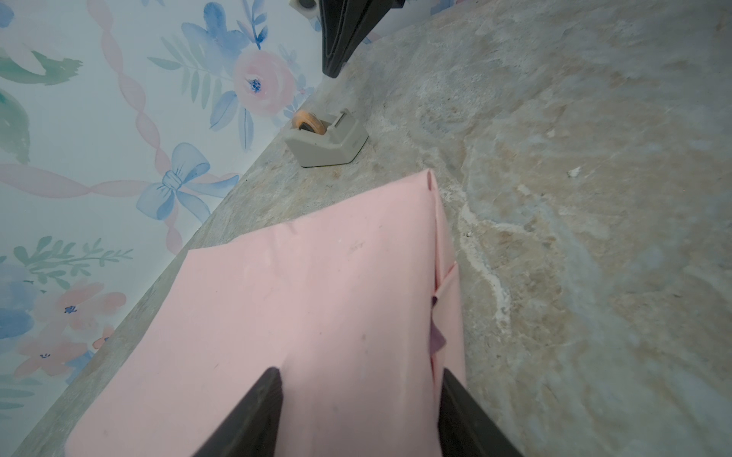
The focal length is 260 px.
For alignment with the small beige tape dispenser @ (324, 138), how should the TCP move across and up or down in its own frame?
4.2 centimeters to the left, then 4.2 centimeters up
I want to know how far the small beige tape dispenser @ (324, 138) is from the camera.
33.0 centimeters
